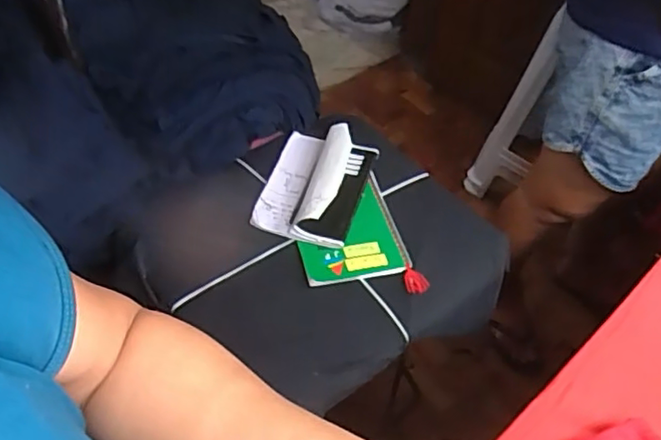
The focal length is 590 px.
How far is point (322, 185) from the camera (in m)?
0.843
